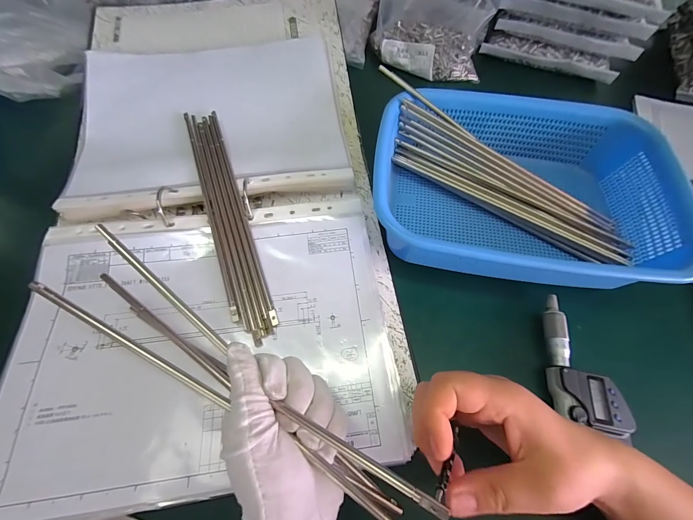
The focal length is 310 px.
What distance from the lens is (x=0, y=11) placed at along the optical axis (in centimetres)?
38.1

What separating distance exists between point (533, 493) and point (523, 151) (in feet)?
1.289

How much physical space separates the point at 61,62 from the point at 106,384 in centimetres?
44.2

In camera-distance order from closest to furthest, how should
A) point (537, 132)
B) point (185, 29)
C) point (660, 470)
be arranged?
1. point (660, 470)
2. point (537, 132)
3. point (185, 29)

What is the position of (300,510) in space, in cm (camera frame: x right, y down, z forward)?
(-2.4, 13.3, 16.3)

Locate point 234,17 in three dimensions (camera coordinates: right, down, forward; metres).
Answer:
(-0.158, -0.343, 0.434)

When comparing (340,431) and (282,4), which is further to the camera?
(282,4)

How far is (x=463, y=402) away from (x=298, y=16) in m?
0.521

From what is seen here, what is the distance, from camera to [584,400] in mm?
245

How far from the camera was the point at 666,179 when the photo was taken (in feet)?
0.963

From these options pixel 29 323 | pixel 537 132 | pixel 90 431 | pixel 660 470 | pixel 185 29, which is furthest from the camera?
pixel 185 29

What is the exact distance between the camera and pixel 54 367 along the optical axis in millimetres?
243

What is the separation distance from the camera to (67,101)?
0.421m

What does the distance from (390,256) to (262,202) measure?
0.159 meters

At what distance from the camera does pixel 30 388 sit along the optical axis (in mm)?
234

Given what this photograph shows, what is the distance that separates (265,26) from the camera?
43.0 centimetres

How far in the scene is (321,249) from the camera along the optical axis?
301 millimetres

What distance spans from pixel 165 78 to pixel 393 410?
466mm

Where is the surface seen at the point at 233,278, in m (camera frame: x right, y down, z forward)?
(-0.103, 0.017, 0.277)

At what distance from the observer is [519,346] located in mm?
293

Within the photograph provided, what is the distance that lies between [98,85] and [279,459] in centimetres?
46.5

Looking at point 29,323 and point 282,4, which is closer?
point 29,323

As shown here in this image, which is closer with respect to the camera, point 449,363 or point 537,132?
point 449,363
